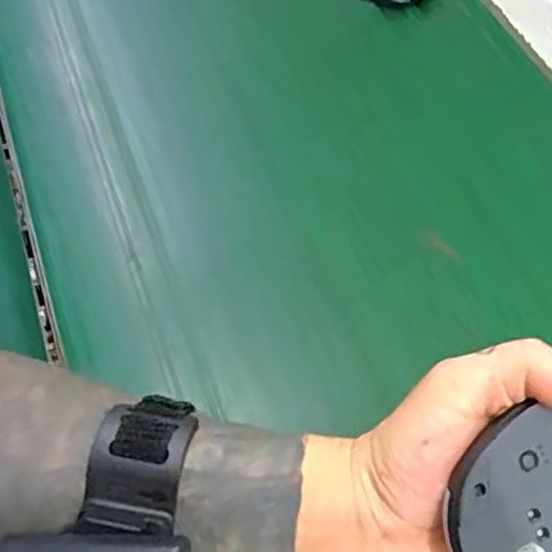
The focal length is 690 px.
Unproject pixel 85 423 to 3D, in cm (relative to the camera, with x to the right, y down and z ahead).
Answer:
(-7.6, 5.8, 27.9)

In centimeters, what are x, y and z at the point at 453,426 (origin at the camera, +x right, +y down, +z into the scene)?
(6.3, 5.3, 25.3)

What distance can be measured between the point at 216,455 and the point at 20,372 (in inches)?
3.58

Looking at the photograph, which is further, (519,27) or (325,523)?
(519,27)

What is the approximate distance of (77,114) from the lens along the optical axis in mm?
448

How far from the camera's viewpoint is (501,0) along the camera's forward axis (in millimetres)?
579

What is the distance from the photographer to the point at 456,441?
9.99 inches

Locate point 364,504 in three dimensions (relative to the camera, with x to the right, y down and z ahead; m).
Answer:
(0.033, 0.084, 0.263)

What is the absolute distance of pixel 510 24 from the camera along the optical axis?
0.564 meters

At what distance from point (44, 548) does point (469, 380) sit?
162 millimetres

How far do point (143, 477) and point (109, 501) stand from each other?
16 millimetres

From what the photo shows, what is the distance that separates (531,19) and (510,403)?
1.399ft

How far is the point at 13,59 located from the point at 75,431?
0.352 meters

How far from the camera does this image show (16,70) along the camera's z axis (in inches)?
20.11

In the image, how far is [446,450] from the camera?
252mm

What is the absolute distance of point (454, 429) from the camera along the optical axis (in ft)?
0.831

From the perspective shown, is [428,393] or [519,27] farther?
[519,27]

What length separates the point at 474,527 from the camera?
24.7cm

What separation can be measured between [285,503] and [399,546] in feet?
0.145

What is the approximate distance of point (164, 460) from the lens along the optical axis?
0.877ft

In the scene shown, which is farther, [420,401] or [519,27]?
[519,27]
